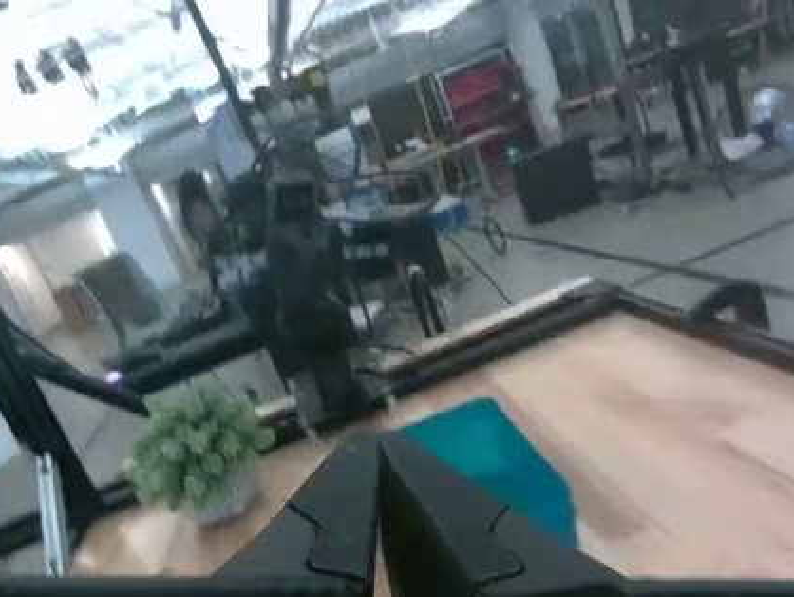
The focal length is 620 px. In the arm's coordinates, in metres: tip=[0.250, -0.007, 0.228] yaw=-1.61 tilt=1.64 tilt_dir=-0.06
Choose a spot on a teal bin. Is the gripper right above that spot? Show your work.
Teal bin: pixel (470, 436)
Going straight down, the gripper lands: below the picture
Error right in the picture ~ 0.052 m
Error up in the picture ~ 0.373 m
Picture right, in the arm's axes = (cos(yaw), sin(yaw)) = (cos(-1.61), sin(-1.61)) = (-0.039, -0.999)
Picture up, in the arm's axes = (-sin(yaw), cos(yaw)) = (0.999, -0.039)
Move = error right * picture right + error up * picture up = 0.052 * (-0.039, -0.999) + 0.373 * (0.999, -0.039) = (0.371, -0.066) m
Target = tip + move = (0.250, -0.007) + (0.371, -0.066) = (0.621, -0.073) m
Length of the move = sqrt(0.371**2 + (-0.066)**2) = 0.377 m
Lined up (within 0.02 m)? 0.377 >= 0.02, so no
